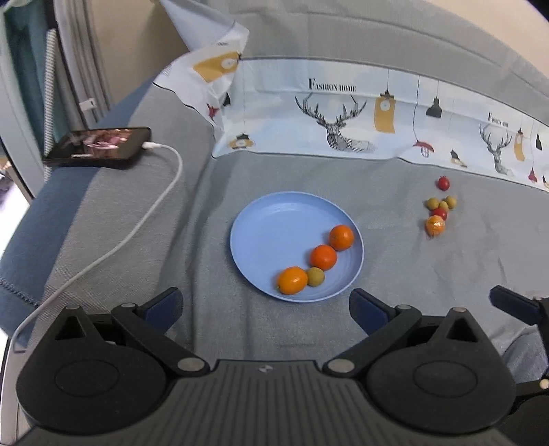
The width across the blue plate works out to twenty centimetres.
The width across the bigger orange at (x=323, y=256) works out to four centimetres.
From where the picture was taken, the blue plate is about thirty-nine centimetres away.
